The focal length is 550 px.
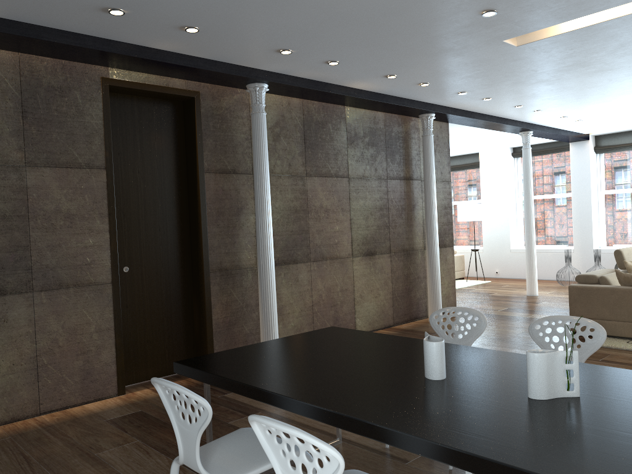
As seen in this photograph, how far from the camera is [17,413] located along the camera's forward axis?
169 inches

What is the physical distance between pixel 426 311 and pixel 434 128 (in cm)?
271

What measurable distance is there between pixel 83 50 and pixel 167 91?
0.98 meters

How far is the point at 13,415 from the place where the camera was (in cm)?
427

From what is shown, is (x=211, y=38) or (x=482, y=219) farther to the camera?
(x=482, y=219)

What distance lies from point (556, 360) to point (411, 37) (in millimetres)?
3422

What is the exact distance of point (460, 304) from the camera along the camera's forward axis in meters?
9.08

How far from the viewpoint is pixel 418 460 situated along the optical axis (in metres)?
3.26

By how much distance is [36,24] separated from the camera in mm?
4021

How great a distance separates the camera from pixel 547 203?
1212cm

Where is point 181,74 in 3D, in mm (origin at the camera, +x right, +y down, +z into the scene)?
(-1265, -1519, 5133)

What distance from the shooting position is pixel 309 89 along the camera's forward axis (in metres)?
5.92

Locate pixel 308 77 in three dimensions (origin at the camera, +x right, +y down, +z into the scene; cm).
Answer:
(-8, -169, 581)

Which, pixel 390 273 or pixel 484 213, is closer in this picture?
pixel 390 273

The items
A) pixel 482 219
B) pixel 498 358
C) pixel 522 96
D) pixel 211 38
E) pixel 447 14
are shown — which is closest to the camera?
pixel 498 358

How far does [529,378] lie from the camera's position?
2068 mm

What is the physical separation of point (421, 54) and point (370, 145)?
209cm

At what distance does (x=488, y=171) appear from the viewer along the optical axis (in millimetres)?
12763

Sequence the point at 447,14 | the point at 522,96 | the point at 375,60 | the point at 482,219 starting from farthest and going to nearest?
1. the point at 482,219
2. the point at 522,96
3. the point at 375,60
4. the point at 447,14

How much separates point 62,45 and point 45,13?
14.5 inches

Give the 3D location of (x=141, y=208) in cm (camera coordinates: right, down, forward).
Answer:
(-168, -27, 526)

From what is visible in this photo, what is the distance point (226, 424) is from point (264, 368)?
1545 mm

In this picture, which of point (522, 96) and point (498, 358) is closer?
point (498, 358)
